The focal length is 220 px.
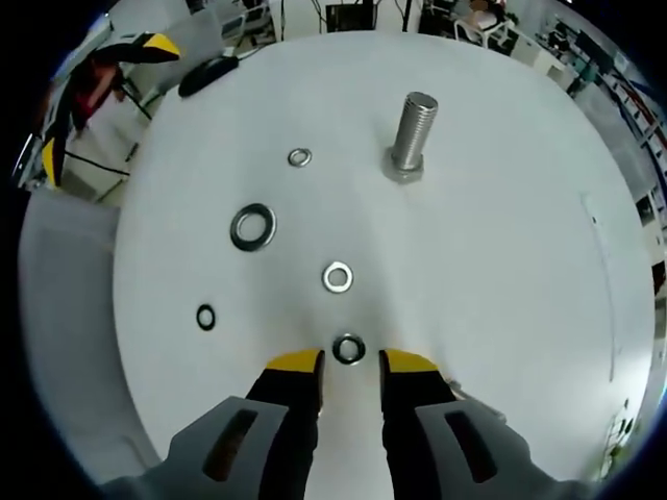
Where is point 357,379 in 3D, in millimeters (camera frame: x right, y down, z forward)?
(10, 75, 118)

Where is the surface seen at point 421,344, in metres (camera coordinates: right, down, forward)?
(0.049, 0.055, 0.122)

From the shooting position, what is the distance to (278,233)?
14.4 centimetres

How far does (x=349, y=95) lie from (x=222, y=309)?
22.7 centimetres

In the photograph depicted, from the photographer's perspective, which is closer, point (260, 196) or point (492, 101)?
point (260, 196)

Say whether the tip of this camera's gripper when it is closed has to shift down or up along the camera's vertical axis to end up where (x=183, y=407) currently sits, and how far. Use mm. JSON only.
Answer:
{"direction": "down", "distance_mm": 59}

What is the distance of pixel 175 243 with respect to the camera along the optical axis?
14.5cm

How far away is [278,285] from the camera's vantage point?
0.134 m

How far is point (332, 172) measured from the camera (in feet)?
0.514

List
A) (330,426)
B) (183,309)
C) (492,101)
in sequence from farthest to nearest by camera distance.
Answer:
(492,101) > (183,309) > (330,426)

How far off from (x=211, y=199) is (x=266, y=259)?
77mm

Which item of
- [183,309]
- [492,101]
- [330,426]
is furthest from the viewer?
[492,101]

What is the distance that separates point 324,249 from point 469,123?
0.666 feet

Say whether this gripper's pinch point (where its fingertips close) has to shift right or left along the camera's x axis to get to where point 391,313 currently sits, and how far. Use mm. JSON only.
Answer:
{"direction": "right", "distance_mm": 26}

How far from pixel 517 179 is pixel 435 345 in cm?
17.5

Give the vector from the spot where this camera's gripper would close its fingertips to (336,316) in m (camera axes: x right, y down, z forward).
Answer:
(-0.007, -0.025, 0.003)

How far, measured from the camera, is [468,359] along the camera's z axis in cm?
11.7

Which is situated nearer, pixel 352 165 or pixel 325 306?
pixel 325 306

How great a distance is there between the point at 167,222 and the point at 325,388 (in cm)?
18.6

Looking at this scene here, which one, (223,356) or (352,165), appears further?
(352,165)

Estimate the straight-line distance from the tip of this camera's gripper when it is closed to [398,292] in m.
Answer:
0.050

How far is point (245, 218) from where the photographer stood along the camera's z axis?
0.484 feet

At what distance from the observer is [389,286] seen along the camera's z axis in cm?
13.3

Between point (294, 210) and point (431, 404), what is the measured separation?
137 millimetres

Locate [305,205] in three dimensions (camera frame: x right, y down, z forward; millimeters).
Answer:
(-25, -34, 149)

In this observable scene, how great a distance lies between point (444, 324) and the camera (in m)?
0.125

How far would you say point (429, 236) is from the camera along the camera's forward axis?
0.141m
